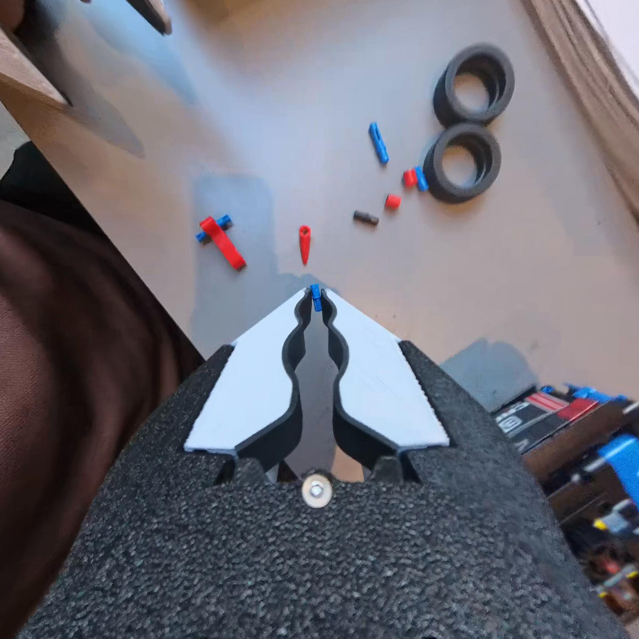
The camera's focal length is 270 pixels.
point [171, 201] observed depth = 17 centimeters.
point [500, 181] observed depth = 17 centimeters.
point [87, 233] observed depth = 26 centimeters.
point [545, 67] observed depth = 17 centimeters.
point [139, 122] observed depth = 16 centimeters.
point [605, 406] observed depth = 12 centimeters.
